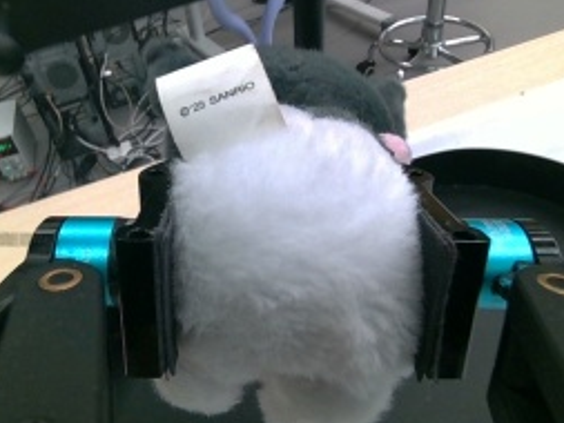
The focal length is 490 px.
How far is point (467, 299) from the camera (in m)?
0.076
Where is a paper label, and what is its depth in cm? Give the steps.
Position in the image: (215, 94)
Opposite edges: (167, 121), (268, 85)
Size in the image = √((268 - 167)² + (121 - 85)²) = 107 px
Physical size ≈ 2.3 cm
Depth = focal length · physical size / size in the image = 490 · 2.3 / 107 = 10.5 cm
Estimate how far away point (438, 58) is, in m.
1.432
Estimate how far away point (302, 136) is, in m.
0.091
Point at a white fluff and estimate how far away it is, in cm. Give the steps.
Position in the image: (297, 252)
Opposite edges: (177, 265), (419, 284)
Size in the image = √((419 - 177)² + (284 - 265)²) = 243 px
Physical size ≈ 4.1 cm
Depth = focal length · physical size / size in the image = 490 · 4.1 / 243 = 8.3 cm
